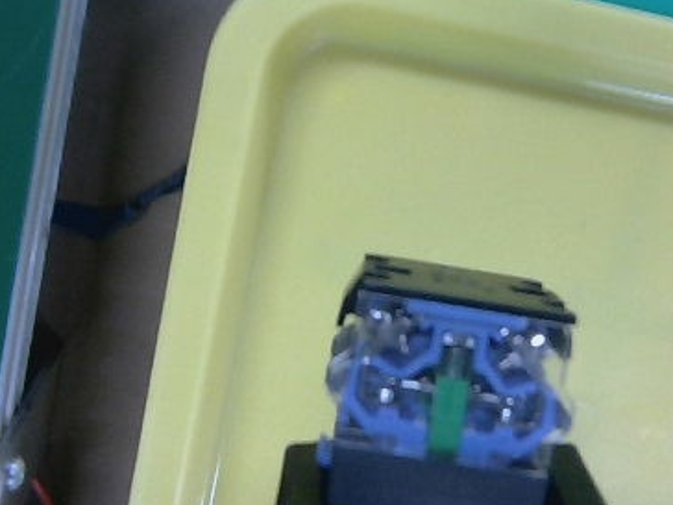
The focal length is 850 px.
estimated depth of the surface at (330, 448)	0.141 m
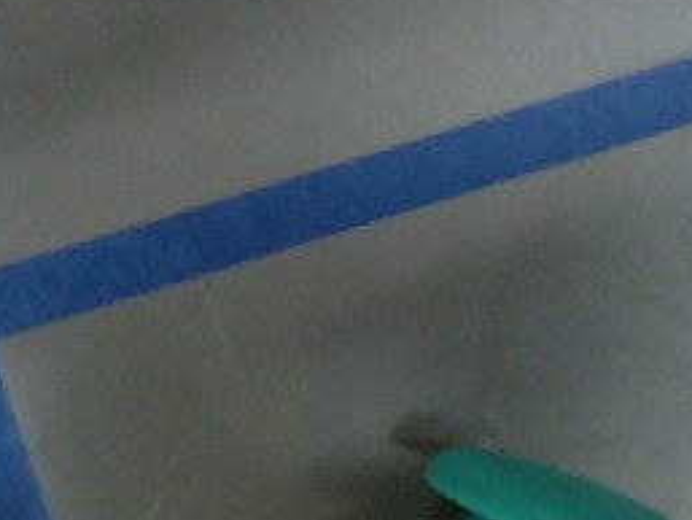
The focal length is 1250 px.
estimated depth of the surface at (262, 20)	0.186 m
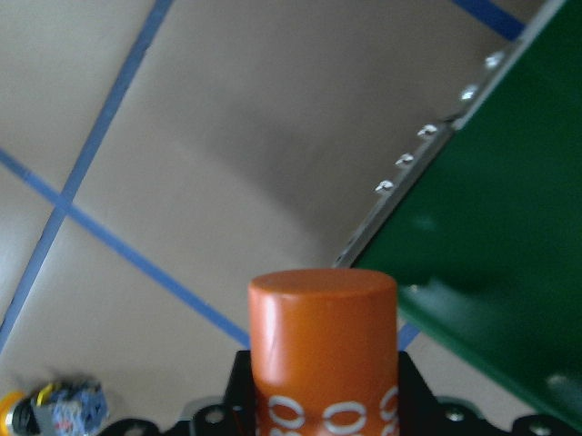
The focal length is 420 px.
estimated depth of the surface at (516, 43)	0.170 m
